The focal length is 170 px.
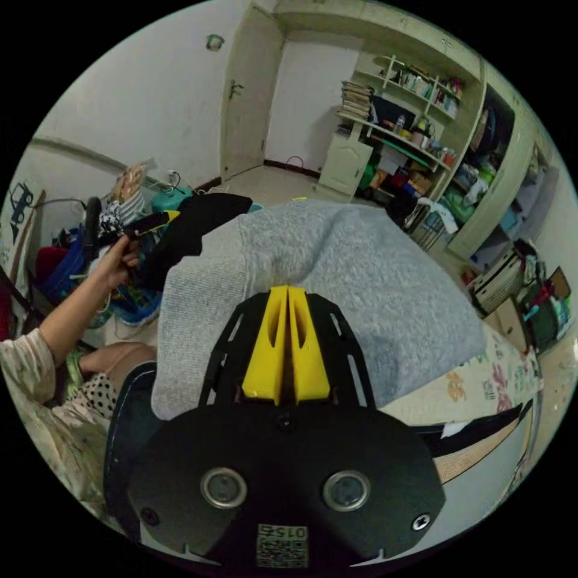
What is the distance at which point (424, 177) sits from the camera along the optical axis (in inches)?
70.11

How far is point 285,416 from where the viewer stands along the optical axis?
4.7 centimetres

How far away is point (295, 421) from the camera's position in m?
0.04

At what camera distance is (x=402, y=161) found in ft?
6.07

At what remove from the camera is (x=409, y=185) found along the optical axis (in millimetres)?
1972

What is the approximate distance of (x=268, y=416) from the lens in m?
0.05

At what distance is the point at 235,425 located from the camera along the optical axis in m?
0.04

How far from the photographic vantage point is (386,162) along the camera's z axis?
1.98 meters
